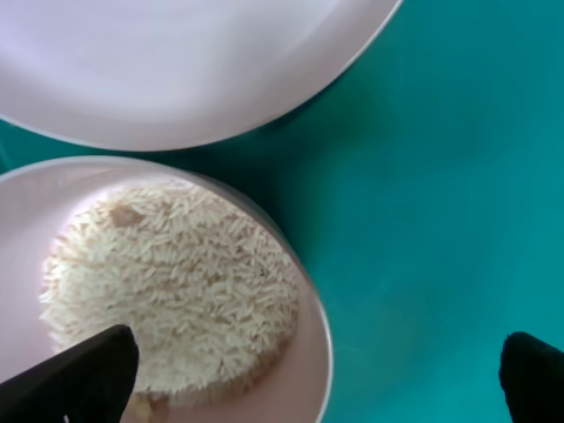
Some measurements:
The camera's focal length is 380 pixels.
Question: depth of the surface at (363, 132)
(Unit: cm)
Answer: Close to 13.6 centimetres.

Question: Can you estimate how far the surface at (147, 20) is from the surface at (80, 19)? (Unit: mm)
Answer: Close to 22 millimetres.

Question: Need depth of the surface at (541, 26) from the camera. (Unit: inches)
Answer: About 4.8 inches from the camera.

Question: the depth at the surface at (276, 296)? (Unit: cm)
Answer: It's roughly 14.4 centimetres from the lens.

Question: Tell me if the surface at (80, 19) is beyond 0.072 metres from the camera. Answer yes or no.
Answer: Yes.

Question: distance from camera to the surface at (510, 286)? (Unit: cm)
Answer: Somewhere near 14.8 centimetres.

